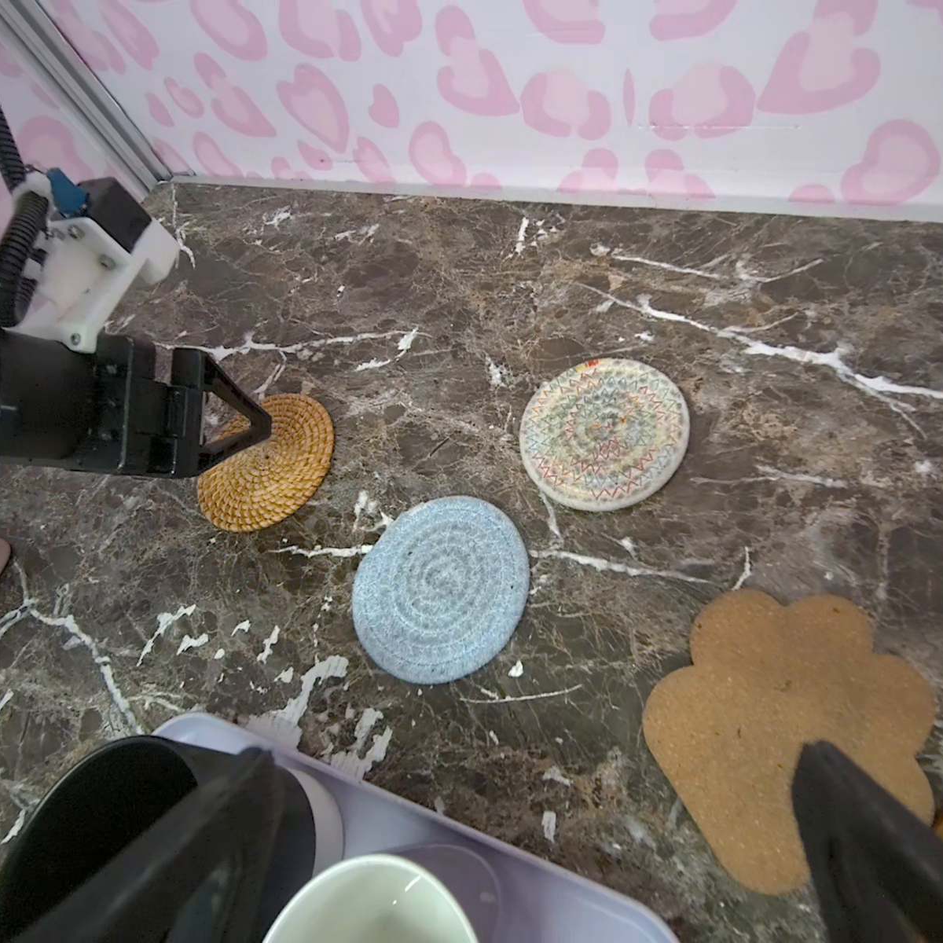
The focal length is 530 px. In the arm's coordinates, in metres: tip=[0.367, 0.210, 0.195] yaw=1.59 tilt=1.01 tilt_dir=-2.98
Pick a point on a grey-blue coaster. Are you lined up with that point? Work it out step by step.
Grey-blue coaster: at (441, 577)
Going straight down, the gripper lands at: (615, 789)
Offset right in the image ≈ -0.093 m
Offset up in the image ≈ 0.102 m
Image right, in the arm's axes = (cos(yaw), sin(yaw)) = (cos(1.59), sin(1.59)) = (-0.019, 1.000)
Image up, in the arm's axes = (-sin(yaw), cos(yaw)) = (-1.000, -0.019)
Move = offset right × image right + offset up × image up = -0.093 × (-0.019, 1.000) + 0.102 × (-1.000, -0.019) = (-0.100, -0.095) m
New position = tip + move = (0.367, 0.210) + (-0.100, -0.095) = (0.267, 0.115) m
Distance to move = √((-0.100)² + (-0.095)²) = 0.138 m
Lined up (within 0.02 m)? 0.138 ≥ 0.02, so no
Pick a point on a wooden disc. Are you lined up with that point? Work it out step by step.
Wooden disc: at (263, 482)
Going straight down, the gripper lands at: (615, 789)
Offset right in the image ≈ -0.231 m
Offset up in the image ≈ 0.178 m
Image right, in the arm's axes = (cos(yaw), sin(yaw)) = (cos(1.59), sin(1.59)) = (-0.019, 1.000)
Image up, in the arm's axes = (-sin(yaw), cos(yaw)) = (-1.000, -0.019)
Move = offset right × image right + offset up × image up = -0.231 × (-0.019, 1.000) + 0.178 × (-1.000, -0.019) = (-0.174, -0.234) m
New position = tip + move = (0.367, 0.210) + (-0.174, -0.234) = (0.193, -0.024) m
Distance to move = √((-0.174)² + (-0.234)²) = 0.292 m
Lined up (within 0.02 m)? 0.292 ≥ 0.02, so no
